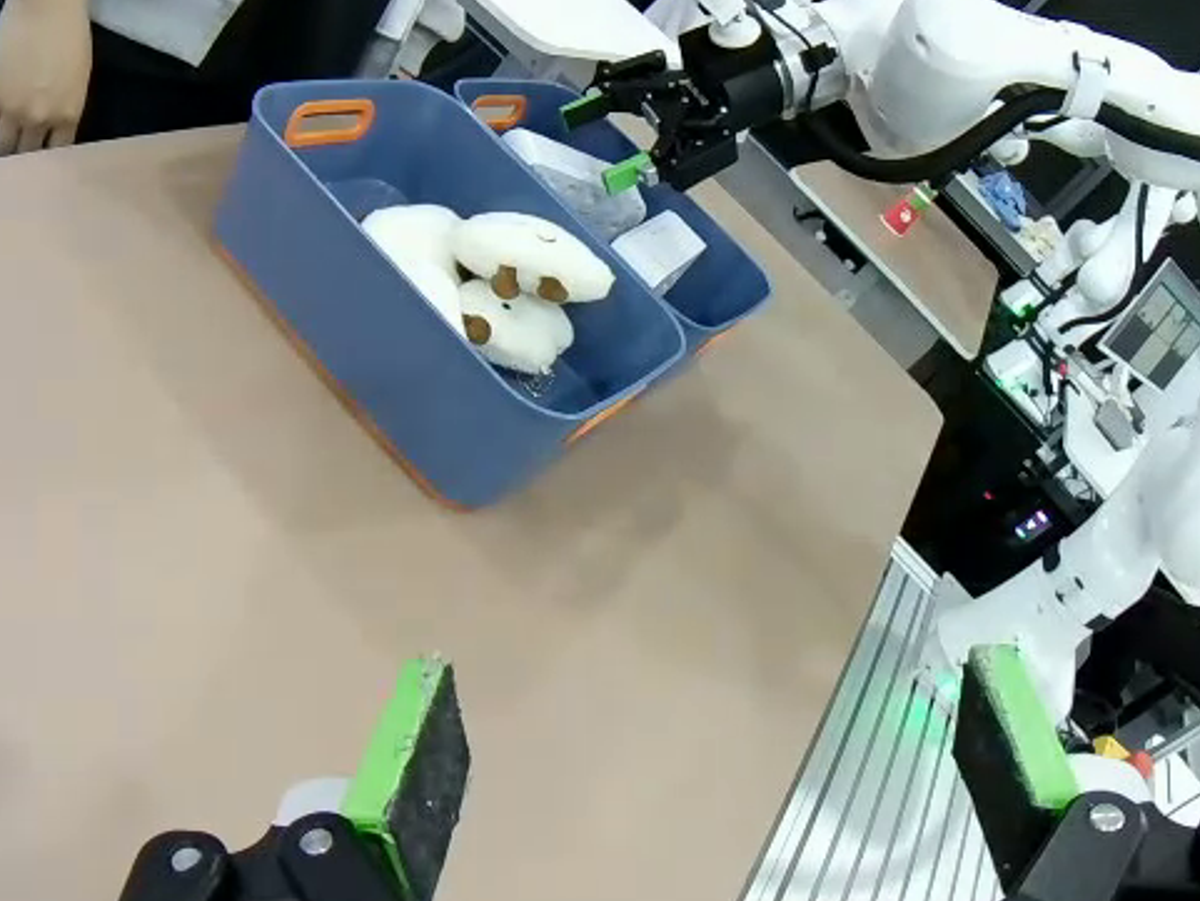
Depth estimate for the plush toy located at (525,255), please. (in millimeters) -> It's roughly 534 millimeters from the lens.
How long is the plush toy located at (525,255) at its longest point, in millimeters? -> Looks like 99 millimeters.
